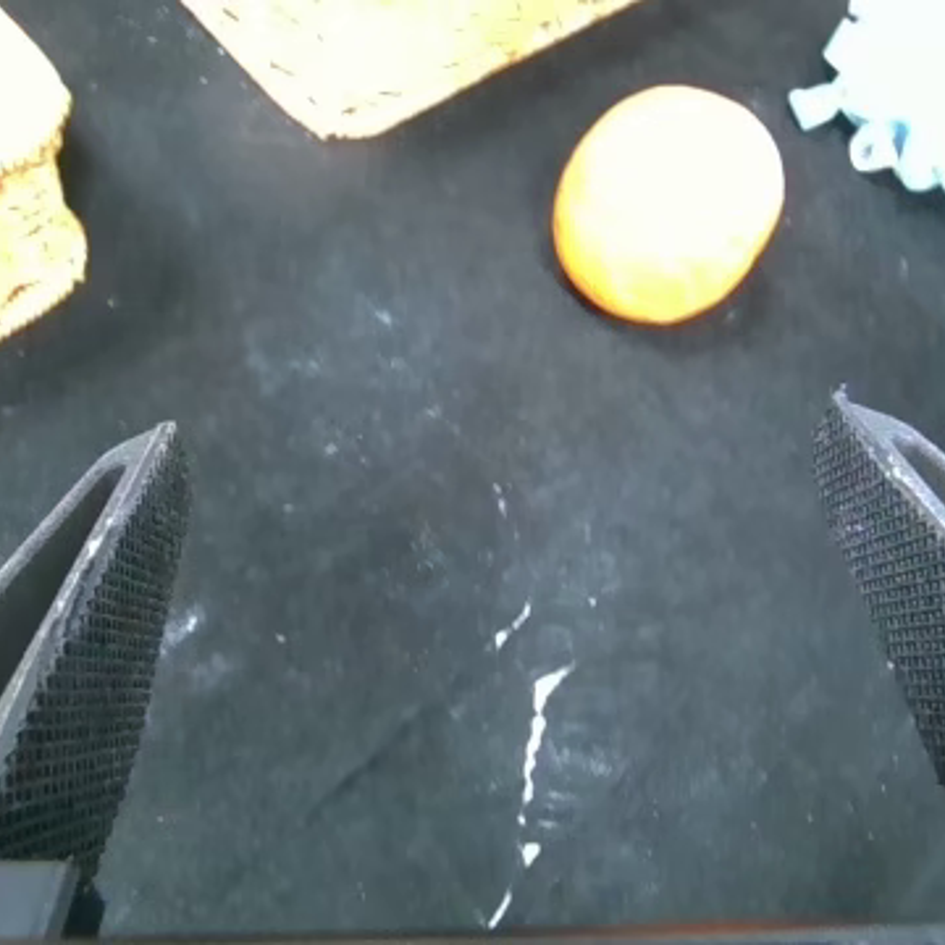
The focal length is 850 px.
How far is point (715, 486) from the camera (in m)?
0.294
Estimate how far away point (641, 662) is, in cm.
25.9
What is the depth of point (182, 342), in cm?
27.0
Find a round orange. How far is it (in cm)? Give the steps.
Location: (668, 200)
Edges: (599, 303), (733, 102)
Apparent size = sqrt((733 - 599)^2 + (303 - 102)^2) = 242 px
Physical size: about 7.7 cm
Distance = focal length * physical size / apparent size = 850 * 7.7 / 242 = 27.0 cm
